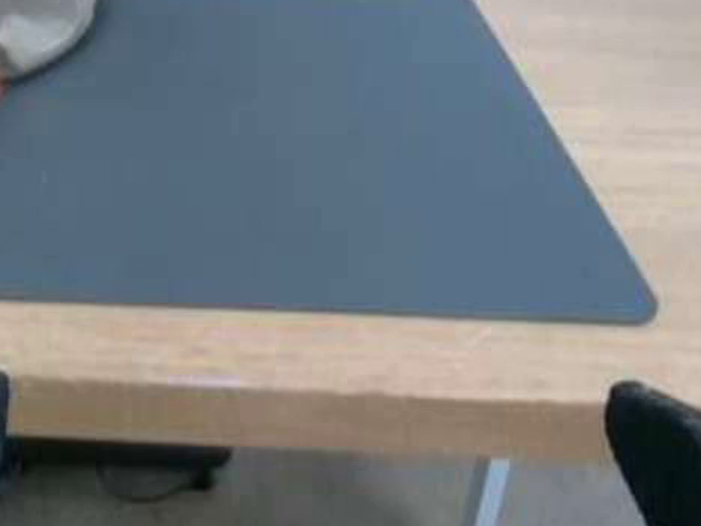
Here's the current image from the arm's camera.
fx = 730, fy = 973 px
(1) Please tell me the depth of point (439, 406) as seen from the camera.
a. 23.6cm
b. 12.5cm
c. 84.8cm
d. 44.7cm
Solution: a
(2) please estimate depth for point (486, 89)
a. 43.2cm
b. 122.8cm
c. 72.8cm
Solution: a
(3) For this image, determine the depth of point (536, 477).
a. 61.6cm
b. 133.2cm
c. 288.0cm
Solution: b
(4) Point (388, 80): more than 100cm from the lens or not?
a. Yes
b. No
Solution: b
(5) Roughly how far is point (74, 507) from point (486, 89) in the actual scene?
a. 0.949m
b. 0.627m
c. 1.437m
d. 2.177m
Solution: a
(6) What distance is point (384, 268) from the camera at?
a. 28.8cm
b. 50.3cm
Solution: a
